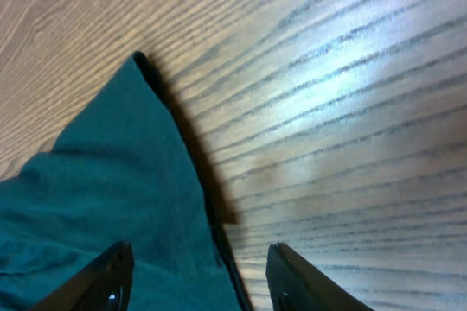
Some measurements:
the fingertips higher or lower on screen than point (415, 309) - higher
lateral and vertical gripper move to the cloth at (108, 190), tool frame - 0.067 meters to the left, then 0.038 meters down
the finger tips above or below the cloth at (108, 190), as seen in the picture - below
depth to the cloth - 0.205 meters
